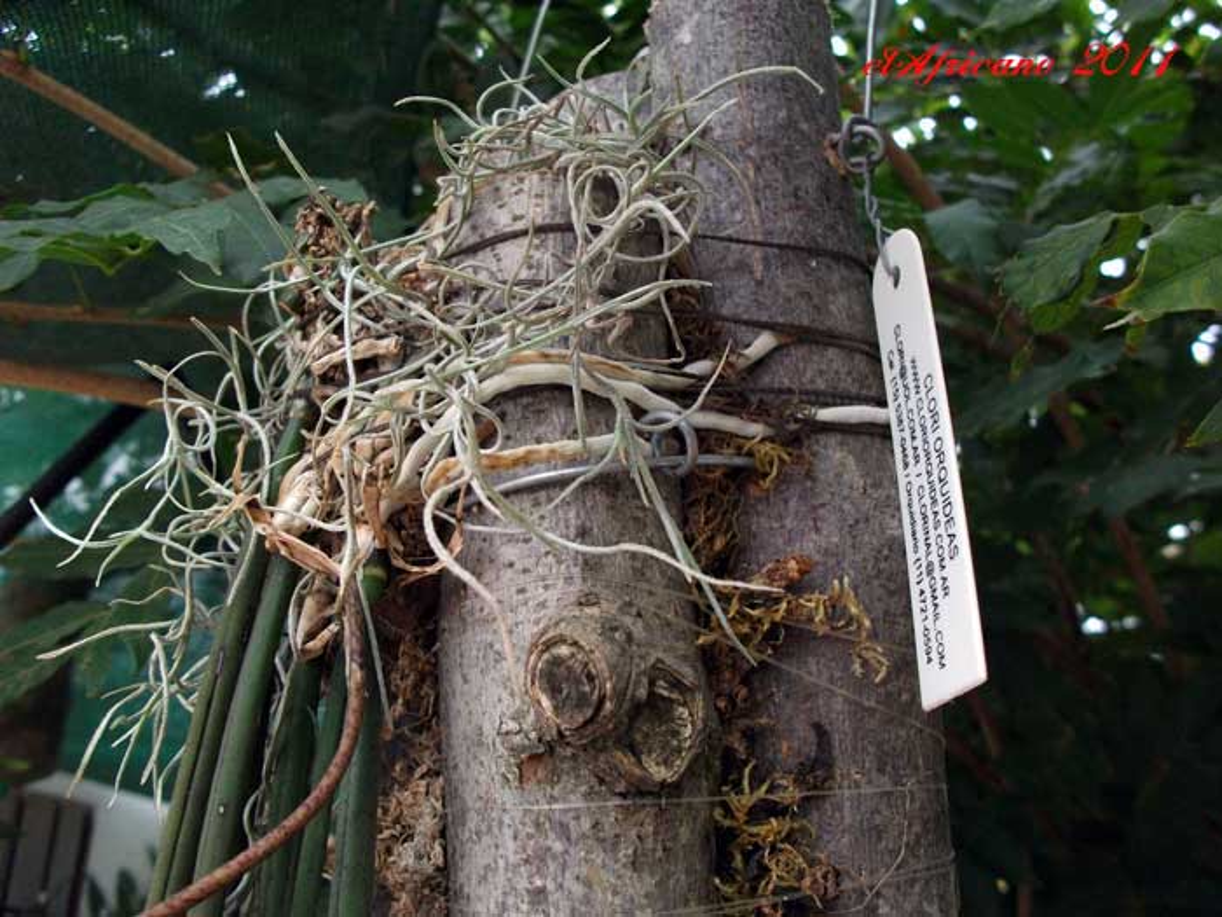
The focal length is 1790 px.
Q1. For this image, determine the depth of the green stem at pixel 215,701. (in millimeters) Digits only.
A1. 452

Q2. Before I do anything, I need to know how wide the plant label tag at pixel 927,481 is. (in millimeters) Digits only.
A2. 14

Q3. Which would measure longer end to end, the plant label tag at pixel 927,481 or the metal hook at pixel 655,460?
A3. plant label tag

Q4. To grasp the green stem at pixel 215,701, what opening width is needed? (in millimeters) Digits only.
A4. 8

